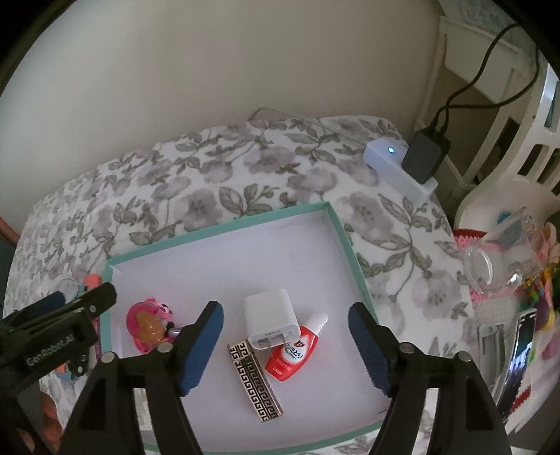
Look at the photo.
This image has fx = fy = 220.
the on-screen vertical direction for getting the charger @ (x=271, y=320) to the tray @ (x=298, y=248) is up
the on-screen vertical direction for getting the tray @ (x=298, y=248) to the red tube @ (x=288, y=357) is down
